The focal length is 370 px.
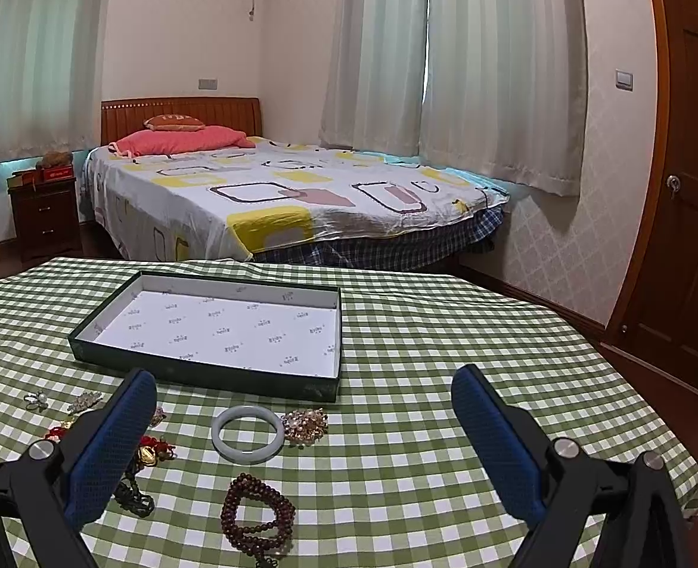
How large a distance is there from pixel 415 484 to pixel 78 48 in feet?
9.075

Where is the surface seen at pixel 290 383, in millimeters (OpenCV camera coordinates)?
(-58, 101, 360)

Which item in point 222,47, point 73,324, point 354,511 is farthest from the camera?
point 222,47

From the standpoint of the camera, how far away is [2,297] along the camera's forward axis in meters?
0.433

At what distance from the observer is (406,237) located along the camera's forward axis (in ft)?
3.797

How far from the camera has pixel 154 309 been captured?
1.600 ft

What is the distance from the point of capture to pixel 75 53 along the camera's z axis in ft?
4.985

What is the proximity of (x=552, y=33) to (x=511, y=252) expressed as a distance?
1104 millimetres

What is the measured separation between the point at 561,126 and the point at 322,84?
1.671 meters

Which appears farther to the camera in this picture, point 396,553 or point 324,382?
point 324,382

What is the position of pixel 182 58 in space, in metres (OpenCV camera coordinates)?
(-1.232, -1.746, 2.211)

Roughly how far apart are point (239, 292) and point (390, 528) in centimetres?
40.5

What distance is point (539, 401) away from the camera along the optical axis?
1.294 ft

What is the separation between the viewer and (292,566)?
20.3cm

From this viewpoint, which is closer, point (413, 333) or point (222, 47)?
point (413, 333)

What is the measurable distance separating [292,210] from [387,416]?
1.885 ft

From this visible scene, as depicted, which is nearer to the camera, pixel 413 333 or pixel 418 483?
pixel 418 483

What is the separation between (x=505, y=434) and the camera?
0.084 meters

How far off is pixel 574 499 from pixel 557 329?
1.971 feet

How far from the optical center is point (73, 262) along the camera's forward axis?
0.641 metres

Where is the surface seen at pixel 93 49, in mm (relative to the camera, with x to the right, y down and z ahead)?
(-1619, -1550, 1574)

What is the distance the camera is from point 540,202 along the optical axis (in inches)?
61.54

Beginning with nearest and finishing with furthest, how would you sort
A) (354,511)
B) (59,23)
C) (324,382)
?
(354,511)
(324,382)
(59,23)
